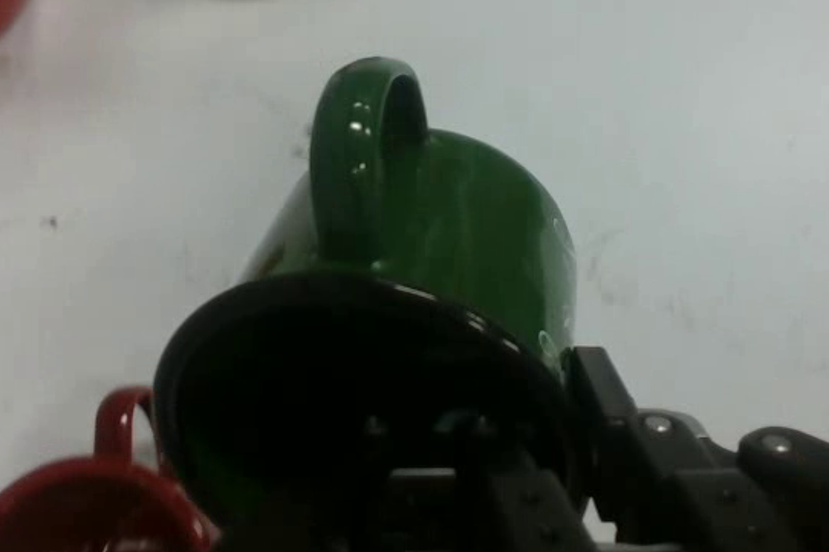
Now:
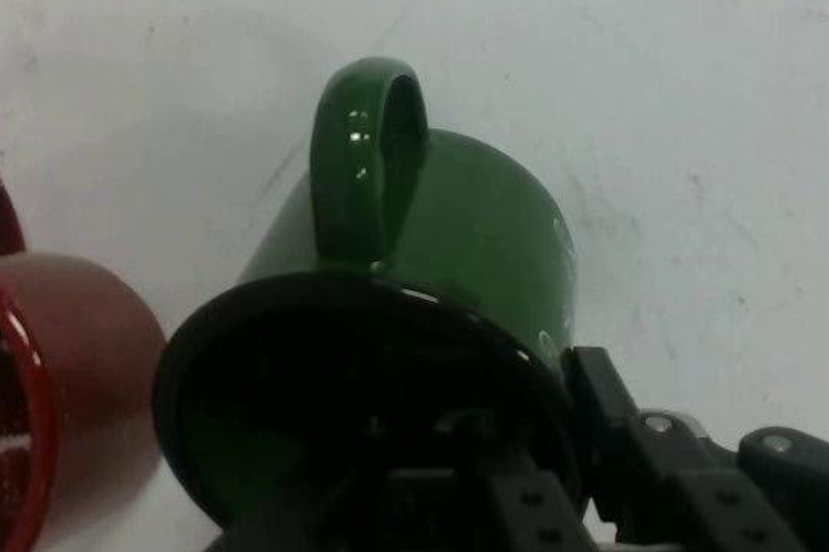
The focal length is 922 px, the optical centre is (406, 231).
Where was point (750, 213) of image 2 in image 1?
hidden
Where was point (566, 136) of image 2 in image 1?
hidden
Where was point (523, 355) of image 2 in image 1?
moved
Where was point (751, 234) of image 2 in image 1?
hidden
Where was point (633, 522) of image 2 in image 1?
on the gripper
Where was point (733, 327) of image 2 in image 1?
out of view
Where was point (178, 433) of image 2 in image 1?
on the gripper
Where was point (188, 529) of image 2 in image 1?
out of view
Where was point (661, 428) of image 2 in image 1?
on the gripper
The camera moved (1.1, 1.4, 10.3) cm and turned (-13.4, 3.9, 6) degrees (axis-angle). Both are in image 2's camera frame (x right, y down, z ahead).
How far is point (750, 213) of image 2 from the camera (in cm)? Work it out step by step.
Match in image 1: hidden, so can't triangulate
Depth ≈ 27.7 cm
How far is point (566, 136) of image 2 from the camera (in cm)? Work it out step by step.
Match in image 1: hidden, so can't triangulate
Depth ≈ 28.5 cm
